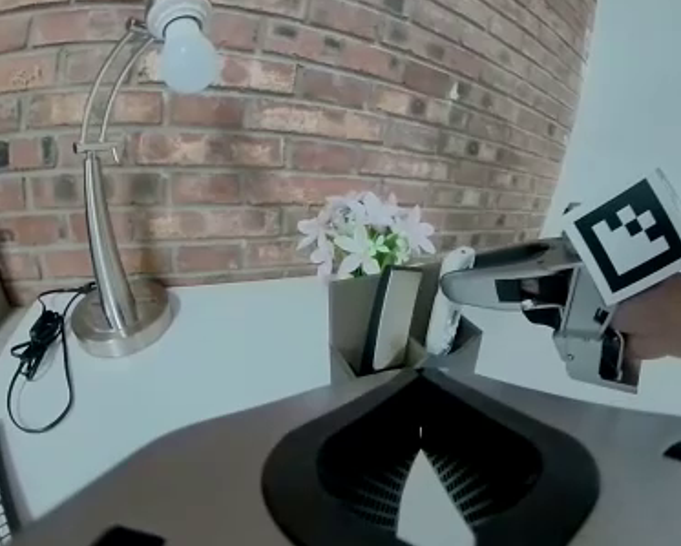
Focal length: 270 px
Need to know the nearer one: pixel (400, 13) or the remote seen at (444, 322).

The remote seen at (444, 322)

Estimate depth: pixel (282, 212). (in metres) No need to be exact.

Approx. 0.48m

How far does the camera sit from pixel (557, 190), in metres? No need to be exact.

Approx. 0.70m

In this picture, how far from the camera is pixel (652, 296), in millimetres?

Approx. 100mm

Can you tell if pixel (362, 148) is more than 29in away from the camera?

No

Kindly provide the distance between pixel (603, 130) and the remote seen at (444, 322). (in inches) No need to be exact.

Approx. 34in

